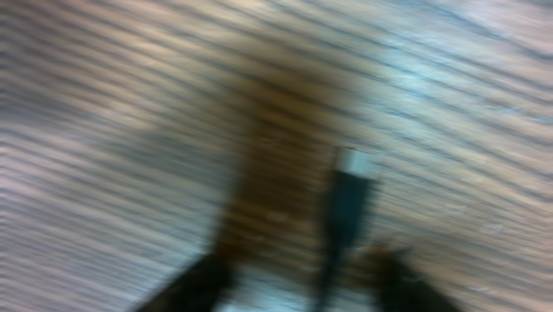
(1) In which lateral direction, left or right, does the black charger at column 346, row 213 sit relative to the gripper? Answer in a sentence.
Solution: It's right for the black charger at column 346, row 213.
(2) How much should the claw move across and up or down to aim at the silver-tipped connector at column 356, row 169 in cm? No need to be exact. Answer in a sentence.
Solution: You'd go 2 centimetres to the right and 3 centimetres up.
